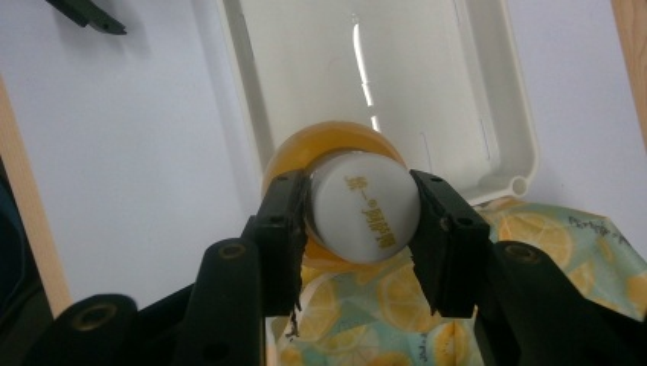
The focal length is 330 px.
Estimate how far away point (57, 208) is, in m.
0.223
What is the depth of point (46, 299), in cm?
24.4
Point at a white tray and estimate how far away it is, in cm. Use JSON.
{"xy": [434, 90], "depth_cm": 26.9}
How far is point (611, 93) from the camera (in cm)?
30.3
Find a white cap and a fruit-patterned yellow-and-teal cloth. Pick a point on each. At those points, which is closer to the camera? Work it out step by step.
White cap: at (365, 202), depth ≈ 9.0 cm
Fruit-patterned yellow-and-teal cloth: at (366, 333), depth ≈ 25.5 cm
Comparison: 9.0 < 25.5
Answer: white cap
